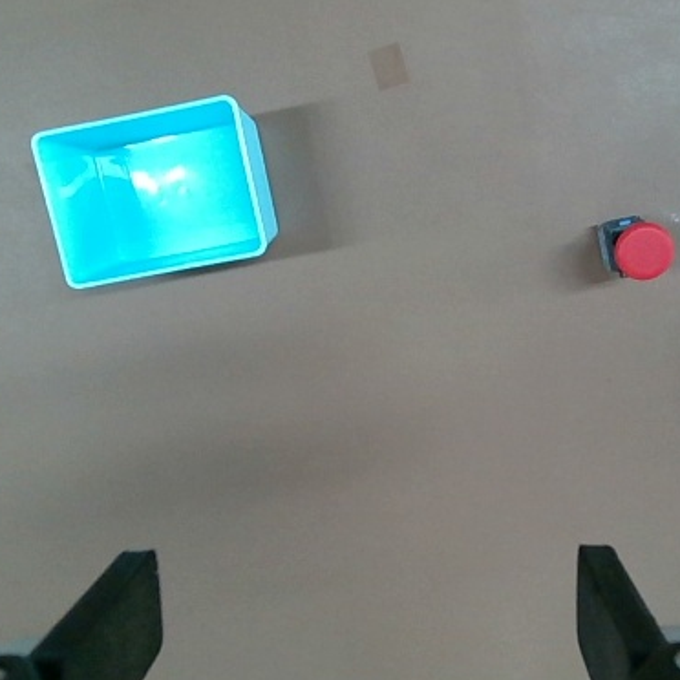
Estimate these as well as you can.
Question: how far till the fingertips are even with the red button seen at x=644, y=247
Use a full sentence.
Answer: The forward distance from the fingertips along the gripper's axis to the red button seen at x=644, y=247 is 31.2 centimeters.

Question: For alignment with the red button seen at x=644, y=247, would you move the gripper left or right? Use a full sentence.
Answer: Relative to my fingers, the red button seen at x=644, y=247 is on my right.

